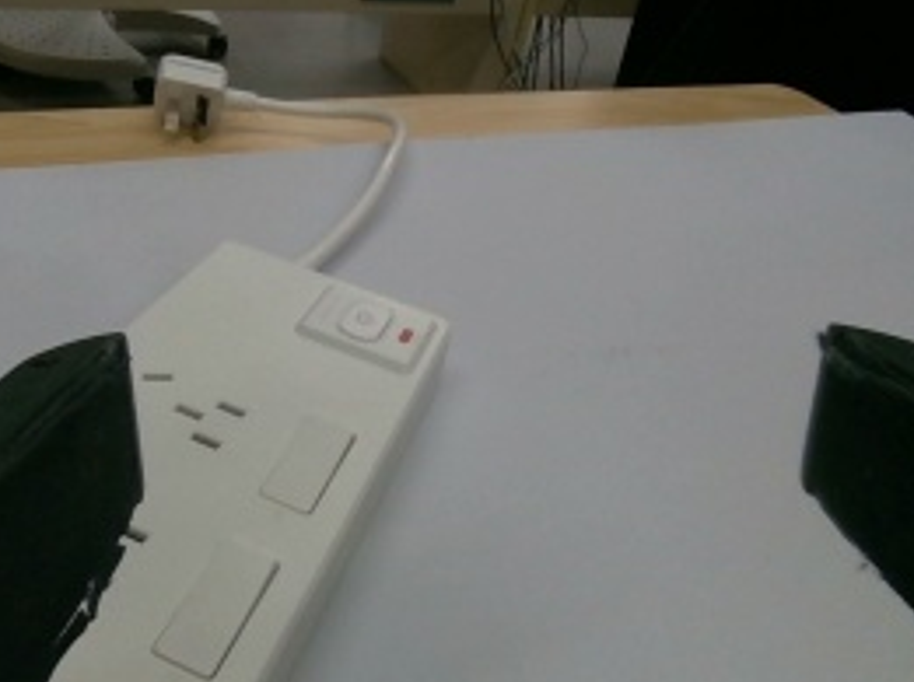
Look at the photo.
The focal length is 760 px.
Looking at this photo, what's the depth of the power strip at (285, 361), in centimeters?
22.3 cm
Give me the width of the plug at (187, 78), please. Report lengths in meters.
0.036 m
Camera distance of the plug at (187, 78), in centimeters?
39.2 cm
